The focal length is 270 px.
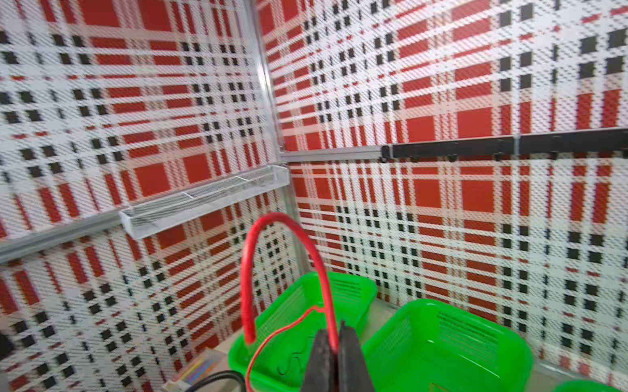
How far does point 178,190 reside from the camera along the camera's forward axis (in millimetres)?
784

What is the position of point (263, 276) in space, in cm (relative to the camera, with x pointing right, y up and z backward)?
(-17.8, -27.3, -100.0)

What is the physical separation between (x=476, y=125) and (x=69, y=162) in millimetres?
871

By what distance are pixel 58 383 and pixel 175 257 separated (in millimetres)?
326

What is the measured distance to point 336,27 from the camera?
69.0 centimetres

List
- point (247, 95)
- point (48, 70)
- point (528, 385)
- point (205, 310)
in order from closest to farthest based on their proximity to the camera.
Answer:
point (528, 385)
point (48, 70)
point (205, 310)
point (247, 95)

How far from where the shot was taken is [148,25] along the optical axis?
71.4 centimetres

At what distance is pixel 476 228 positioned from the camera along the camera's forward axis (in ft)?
1.963

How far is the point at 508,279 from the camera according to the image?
58.3 centimetres

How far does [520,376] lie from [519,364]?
0.050 m

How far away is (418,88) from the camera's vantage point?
58.5 cm

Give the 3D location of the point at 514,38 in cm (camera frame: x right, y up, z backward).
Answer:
(34.6, 25.3, -44.4)

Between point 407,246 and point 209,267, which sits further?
point 209,267

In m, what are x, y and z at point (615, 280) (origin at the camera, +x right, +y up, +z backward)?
(0.545, -0.143, -0.447)

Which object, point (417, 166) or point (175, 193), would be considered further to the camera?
point (175, 193)

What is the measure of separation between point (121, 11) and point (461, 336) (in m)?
1.063

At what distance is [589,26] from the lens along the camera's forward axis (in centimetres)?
37.7

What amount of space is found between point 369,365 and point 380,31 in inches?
27.05

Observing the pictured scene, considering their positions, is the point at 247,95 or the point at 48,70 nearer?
the point at 48,70

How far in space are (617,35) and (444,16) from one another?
261 millimetres

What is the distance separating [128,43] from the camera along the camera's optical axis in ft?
2.260

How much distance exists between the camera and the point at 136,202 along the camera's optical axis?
71.9 centimetres

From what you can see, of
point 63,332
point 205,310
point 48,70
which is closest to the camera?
point 48,70
